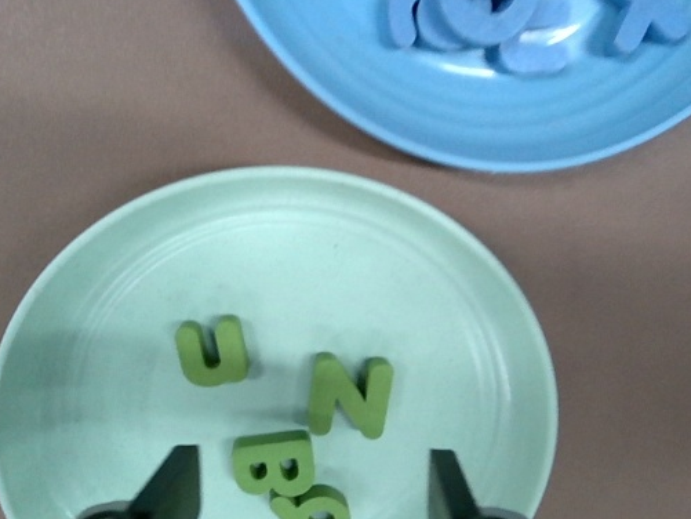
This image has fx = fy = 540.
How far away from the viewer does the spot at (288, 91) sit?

~0.182 meters

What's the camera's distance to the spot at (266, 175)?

~0.163 meters

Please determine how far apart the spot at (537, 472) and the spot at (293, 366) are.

~0.099 meters

